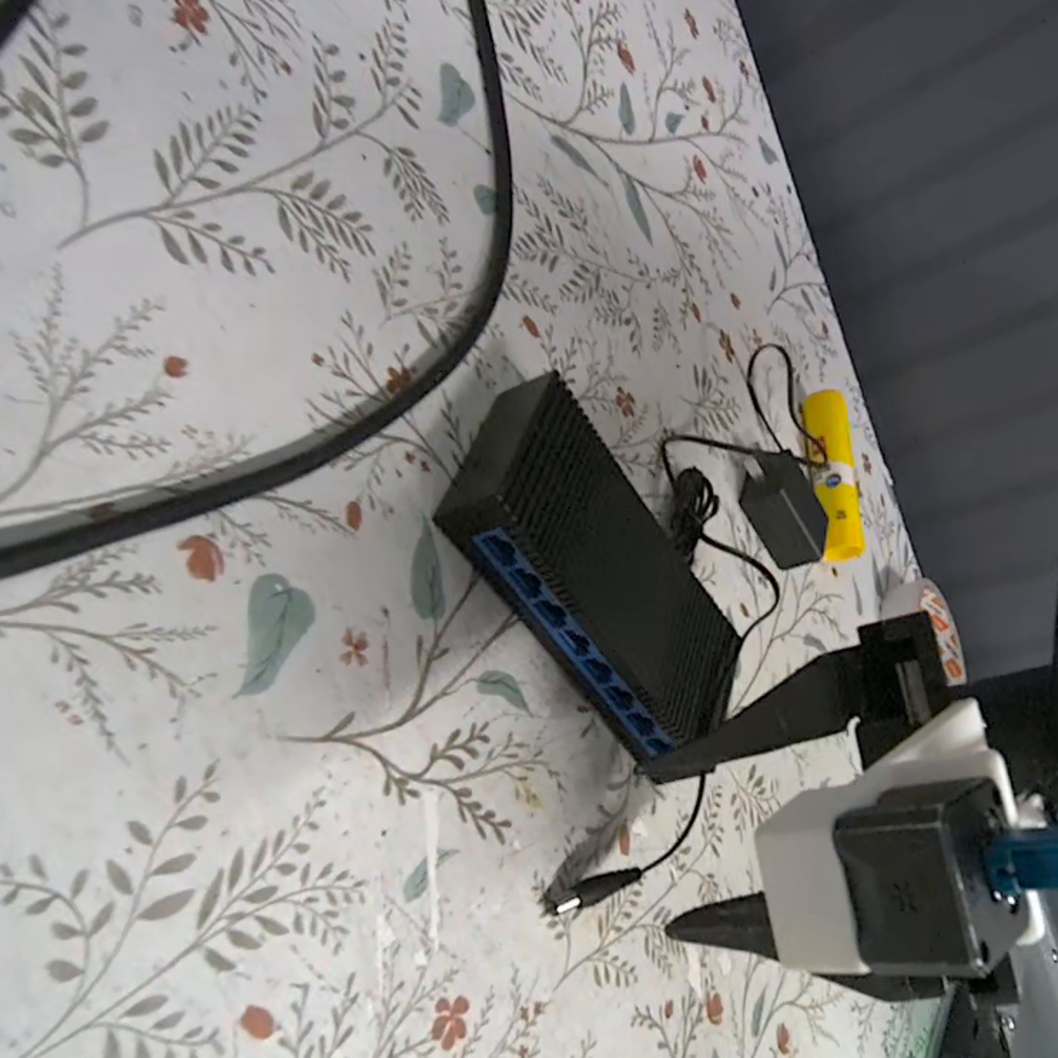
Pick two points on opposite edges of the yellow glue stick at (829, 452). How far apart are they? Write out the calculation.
Actual span: about 10.0 cm
Edges: (821, 391), (845, 560)
Span in pixels = sqrt((845 - 821)^2 + (560 - 391)^2) = 171 px
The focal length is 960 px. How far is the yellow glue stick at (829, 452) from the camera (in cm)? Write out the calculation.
Distance = focal length * actual span / span in pixels = 960 * 10.0 / 171 = 56.1 cm
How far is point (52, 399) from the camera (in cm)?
21.8
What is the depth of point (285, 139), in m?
0.297
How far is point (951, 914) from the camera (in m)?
0.198
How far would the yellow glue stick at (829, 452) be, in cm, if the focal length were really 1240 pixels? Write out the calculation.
Distance = focal length * actual span / span in pixels = 1240 * 10.0 / 171 = 72.5 cm
